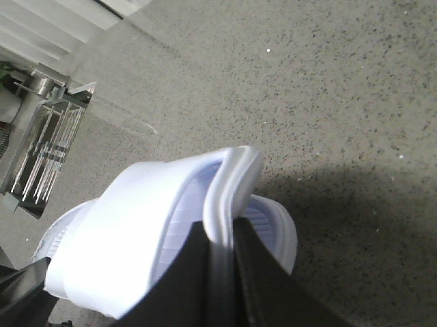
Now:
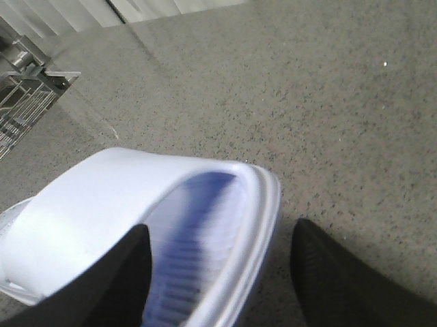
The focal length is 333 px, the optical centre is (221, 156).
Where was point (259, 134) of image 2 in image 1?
[272, 90]
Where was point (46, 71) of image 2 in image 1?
[69, 91]
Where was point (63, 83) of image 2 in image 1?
[87, 96]
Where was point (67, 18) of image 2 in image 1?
[71, 33]
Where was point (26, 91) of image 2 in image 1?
[60, 114]
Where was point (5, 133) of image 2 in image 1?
[53, 159]
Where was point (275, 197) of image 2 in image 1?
moved
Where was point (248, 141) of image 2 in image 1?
[263, 100]
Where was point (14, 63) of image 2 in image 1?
[39, 92]
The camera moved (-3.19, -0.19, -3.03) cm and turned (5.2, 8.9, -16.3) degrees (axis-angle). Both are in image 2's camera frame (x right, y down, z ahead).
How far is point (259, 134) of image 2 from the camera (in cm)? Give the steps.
Match in image 1: (272, 90)
Lens distortion: small
With the camera's turn undone = (272, 90) rotated by (-5.2, -8.9, 16.3) degrees = (232, 131)
Parallax in x = 232 - 259 = -27 px
Pixels from centre = 232 - 221 = 11 px
Depth = (focal length × move right - pixels from centre × move ahead) / parallax = (333 × (-3.19) - 11 × (-3.03)) / (-27) = (-1062.27 - (-33.33)) / (-27) = -1028.94 / (-27) = 38.1 cm
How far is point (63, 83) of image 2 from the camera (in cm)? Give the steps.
Match in image 1: (87, 96)
Lens distortion: small
With the camera's turn undone = (87, 96) rotated by (-5.2, -8.9, 16.3) degrees = (46, 79)
Parallax in x = 46 - 63 = -17 px
Pixels from centre = 46 - 221 = -175 px
Depth = (focal length × move right - pixels from centre × move ahead) / parallax = (333 × (-3.19) - (-175) × (-3.03)) / (-17) = (-1062.27 - 530.25) / (-17) = -1592.52 / (-17) = 93.7 cm
